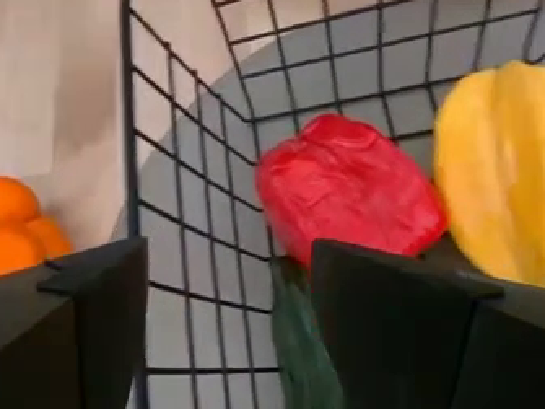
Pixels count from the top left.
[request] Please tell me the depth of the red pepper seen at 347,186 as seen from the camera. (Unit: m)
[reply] About 0.233 m
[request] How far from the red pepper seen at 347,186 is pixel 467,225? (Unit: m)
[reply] About 0.055 m
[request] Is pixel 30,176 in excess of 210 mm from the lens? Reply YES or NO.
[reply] YES
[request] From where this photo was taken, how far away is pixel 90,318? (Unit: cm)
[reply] About 6.4 cm
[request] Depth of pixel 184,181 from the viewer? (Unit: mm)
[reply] About 319 mm
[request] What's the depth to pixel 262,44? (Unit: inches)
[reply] About 13.5 in
